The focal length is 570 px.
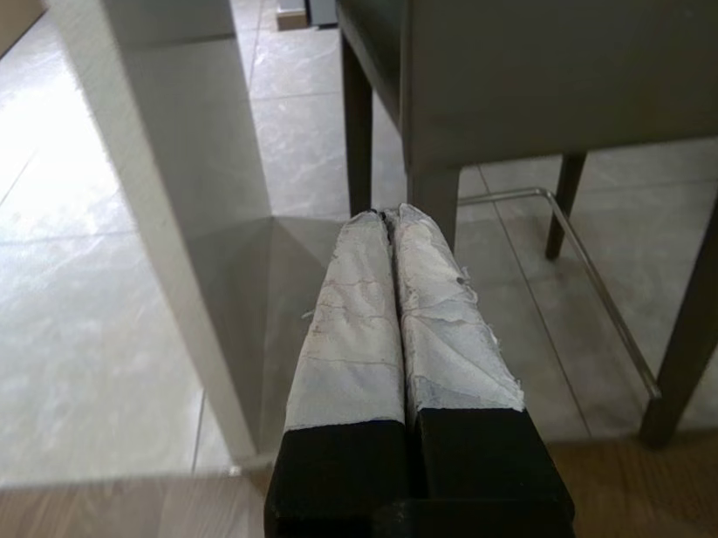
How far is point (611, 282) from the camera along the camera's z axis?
1.061 m

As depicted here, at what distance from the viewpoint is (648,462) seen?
2.668 feet

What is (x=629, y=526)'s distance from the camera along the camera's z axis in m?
0.753

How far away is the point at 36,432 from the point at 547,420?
0.799 m

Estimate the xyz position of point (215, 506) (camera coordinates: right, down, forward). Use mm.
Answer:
(-200, 331, 786)

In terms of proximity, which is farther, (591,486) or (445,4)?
(591,486)

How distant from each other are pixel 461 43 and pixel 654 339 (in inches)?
30.34

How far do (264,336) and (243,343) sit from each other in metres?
0.179

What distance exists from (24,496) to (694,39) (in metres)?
0.971

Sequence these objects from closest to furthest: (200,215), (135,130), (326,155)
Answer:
(135,130), (200,215), (326,155)

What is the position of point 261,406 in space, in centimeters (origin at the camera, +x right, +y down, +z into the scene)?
(-15.5, 21.9, 90.0)

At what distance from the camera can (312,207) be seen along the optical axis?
127.2 cm

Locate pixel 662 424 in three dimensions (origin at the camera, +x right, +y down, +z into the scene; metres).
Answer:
(0.414, 0.212, 0.787)

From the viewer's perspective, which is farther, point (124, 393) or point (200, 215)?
point (124, 393)

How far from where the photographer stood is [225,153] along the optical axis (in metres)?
0.775

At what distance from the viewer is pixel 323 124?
1.545m

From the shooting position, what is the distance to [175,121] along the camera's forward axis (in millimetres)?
550

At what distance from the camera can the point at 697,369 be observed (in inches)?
27.75

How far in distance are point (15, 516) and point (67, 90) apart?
141.0 centimetres

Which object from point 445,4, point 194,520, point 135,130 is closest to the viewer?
point 445,4

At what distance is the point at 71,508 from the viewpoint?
79.4 centimetres

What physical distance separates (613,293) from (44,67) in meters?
1.939

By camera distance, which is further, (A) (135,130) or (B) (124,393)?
(B) (124,393)
